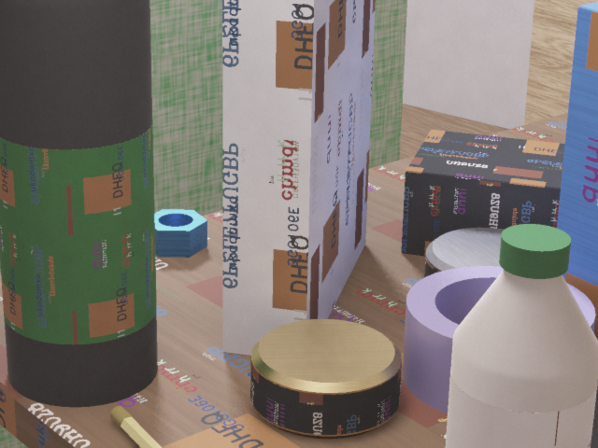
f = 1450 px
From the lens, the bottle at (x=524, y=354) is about 62 centimeters away.
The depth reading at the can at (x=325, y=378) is 78 centimeters.
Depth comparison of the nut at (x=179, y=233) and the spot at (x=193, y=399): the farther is the nut at (x=179, y=233).
